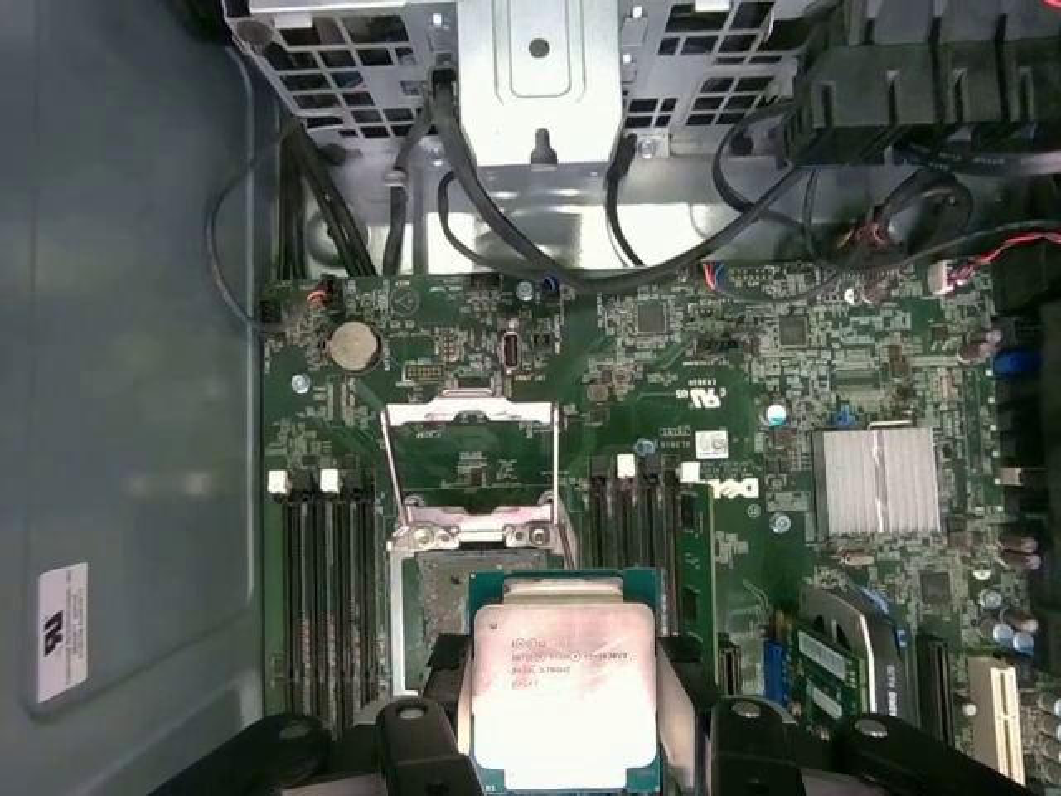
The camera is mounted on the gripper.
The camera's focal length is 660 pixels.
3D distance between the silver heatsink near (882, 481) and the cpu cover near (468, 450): 164 mm
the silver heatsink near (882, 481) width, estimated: 47 mm
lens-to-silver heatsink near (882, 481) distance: 256 mm
